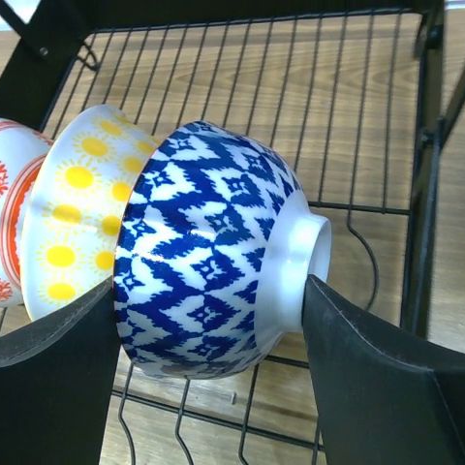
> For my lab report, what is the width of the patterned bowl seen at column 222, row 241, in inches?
2.6 in or so.
